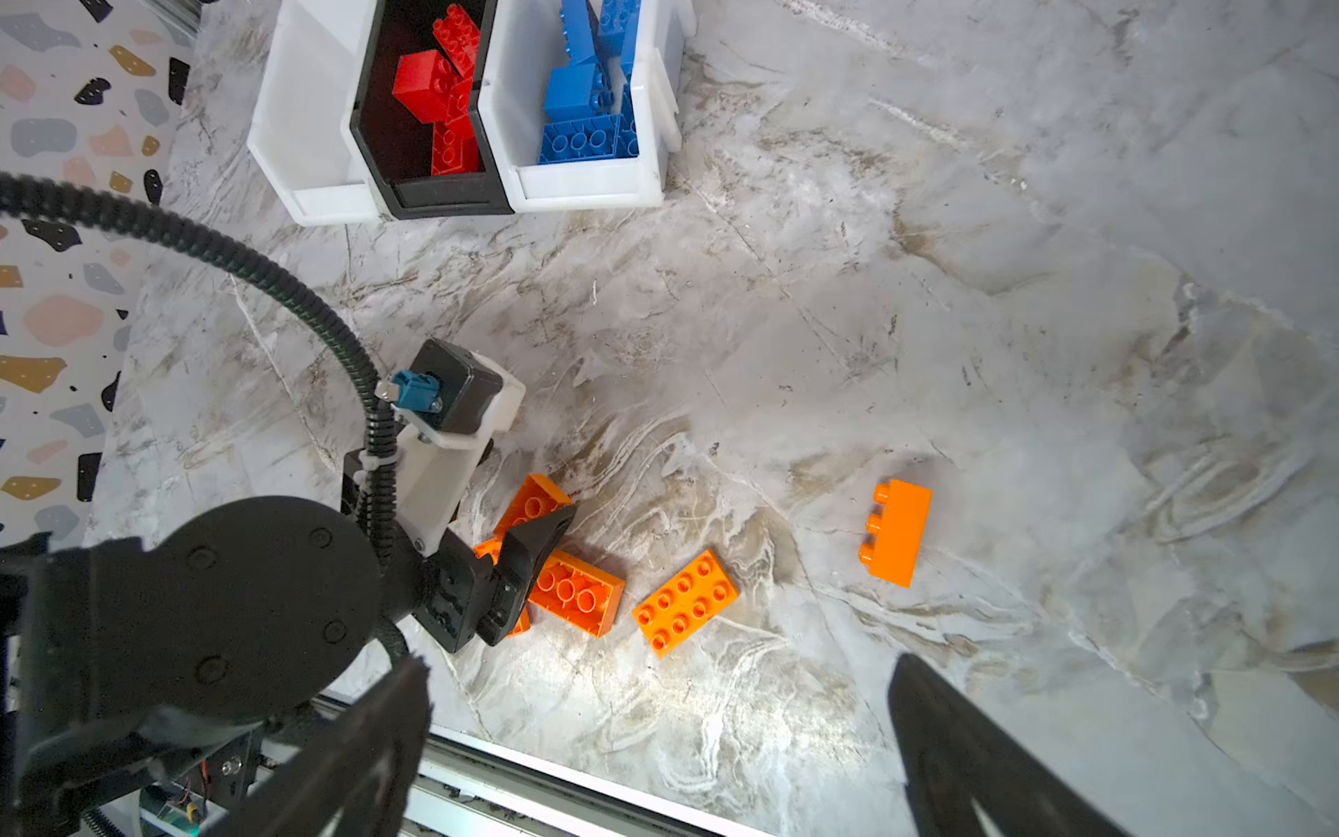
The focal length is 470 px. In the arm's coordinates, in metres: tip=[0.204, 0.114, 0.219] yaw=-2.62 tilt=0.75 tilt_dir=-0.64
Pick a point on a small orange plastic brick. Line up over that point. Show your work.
Small orange plastic brick: pixel (699, 594)
Going straight down, the gripper lands at: (774, 572)
Offset right in the picture ~ -0.044 m
Offset up in the picture ~ -0.012 m
Picture right, in the arm's axes = (cos(yaw), sin(yaw)) = (cos(-2.62), sin(-2.62)) = (-0.867, -0.498)
Picture up, in the arm's axes = (-sin(yaw), cos(yaw)) = (0.498, -0.867)
Move = offset right * picture right + offset up * picture up = -0.044 * (-0.867, -0.498) + (-0.012) * (0.498, -0.867) = (0.032, 0.032) m
Target = tip + move = (0.204, 0.114) + (0.032, 0.032) = (0.236, 0.146) m
Distance to move = sqrt(0.032**2 + 0.032**2) = 0.045 m
Already lined up (within 0.02 m)? 0.045 >= 0.02, so no
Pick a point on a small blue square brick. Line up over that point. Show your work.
Small blue square brick: pixel (579, 97)
Going straight down, the gripper lands at: (774, 572)
Offset right in the picture ~ -0.116 m
Offset up in the picture ~ 0.312 m
Picture right, in the arm's axes = (cos(yaw), sin(yaw)) = (cos(-2.62), sin(-2.62)) = (-0.867, -0.498)
Picture up, in the arm's axes = (-sin(yaw), cos(yaw)) = (0.498, -0.867)
Move = offset right * picture right + offset up * picture up = -0.116 * (-0.867, -0.498) + 0.312 * (0.498, -0.867) = (0.256, -0.213) m
Target = tip + move = (0.204, 0.114) + (0.256, -0.213) = (0.460, -0.099) m
Distance to move = sqrt(0.256**2 + (-0.213)**2) = 0.333 m
Already lined up (within 0.02 m)? 0.333 >= 0.02, so no
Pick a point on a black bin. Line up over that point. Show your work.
Black bin: pixel (392, 137)
Going straight down, the gripper lands at: (774, 572)
Offset right in the picture ~ -0.276 m
Offset up in the picture ~ 0.314 m
Picture right, in the arm's axes = (cos(yaw), sin(yaw)) = (cos(-2.62), sin(-2.62)) = (-0.867, -0.498)
Picture up, in the arm's axes = (-sin(yaw), cos(yaw)) = (0.498, -0.867)
Move = offset right * picture right + offset up * picture up = -0.276 * (-0.867, -0.498) + 0.314 * (0.498, -0.867) = (0.396, -0.135) m
Target = tip + move = (0.204, 0.114) + (0.396, -0.135) = (0.600, -0.021) m
Distance to move = sqrt(0.396**2 + (-0.135)**2) = 0.418 m
Already lined up (within 0.02 m)? 0.418 >= 0.02, so no
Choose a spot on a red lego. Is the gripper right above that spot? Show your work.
Red lego: pixel (425, 77)
Going straight down, the gripper lands at: (774, 572)
Offset right in the picture ~ -0.237 m
Offset up in the picture ~ 0.347 m
Picture right, in the arm's axes = (cos(yaw), sin(yaw)) = (cos(-2.62), sin(-2.62)) = (-0.867, -0.498)
Picture up, in the arm's axes = (-sin(yaw), cos(yaw)) = (0.498, -0.867)
Move = offset right * picture right + offset up * picture up = -0.237 * (-0.867, -0.498) + 0.347 * (0.498, -0.867) = (0.378, -0.183) m
Target = tip + move = (0.204, 0.114) + (0.378, -0.183) = (0.582, -0.069) m
Distance to move = sqrt(0.378**2 + (-0.183)**2) = 0.420 m
Lined up (within 0.02 m)? 0.420 >= 0.02, so no
